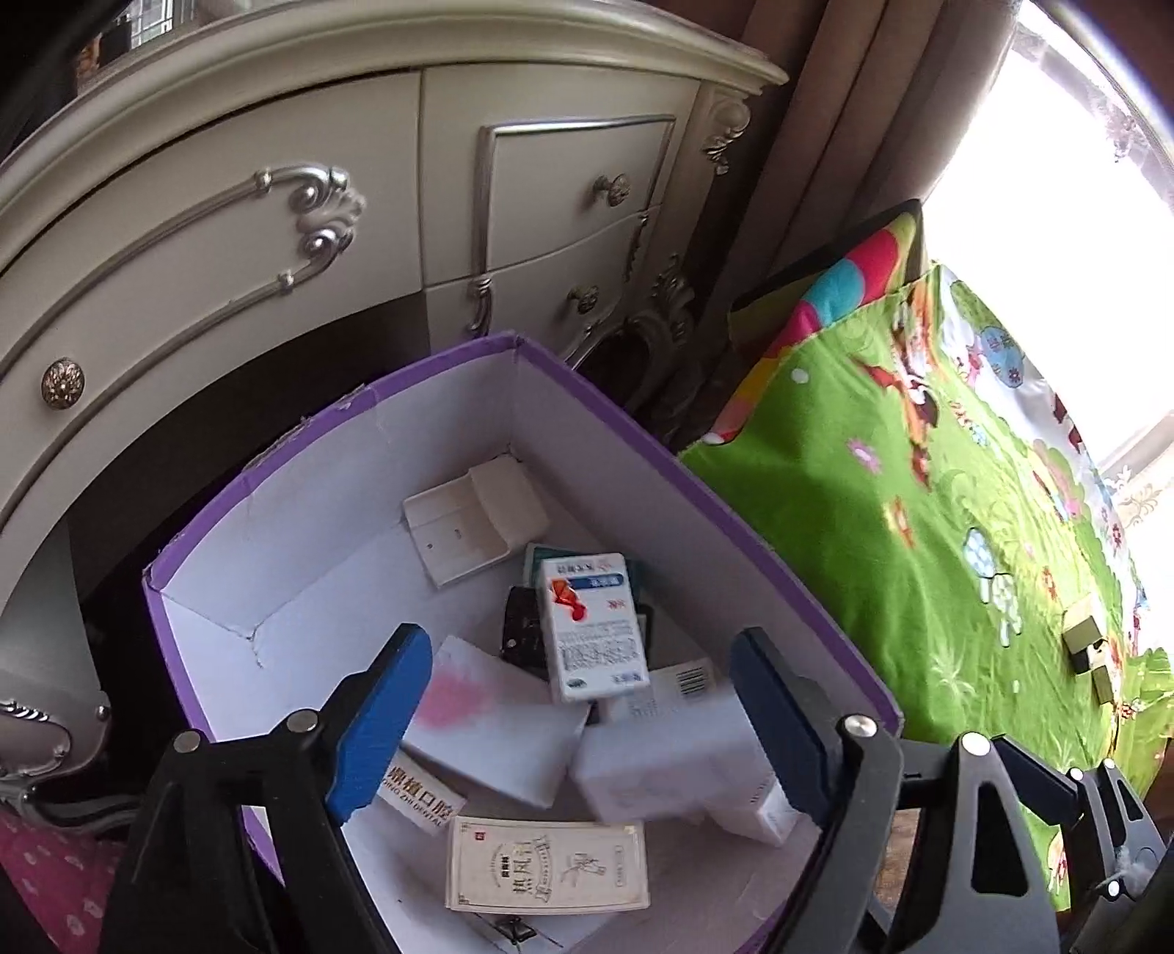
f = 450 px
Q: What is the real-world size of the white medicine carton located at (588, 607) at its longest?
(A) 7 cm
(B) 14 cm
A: A
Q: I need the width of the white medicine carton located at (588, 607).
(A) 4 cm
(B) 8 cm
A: A
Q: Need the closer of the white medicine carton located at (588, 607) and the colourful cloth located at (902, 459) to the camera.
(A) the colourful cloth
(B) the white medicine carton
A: B
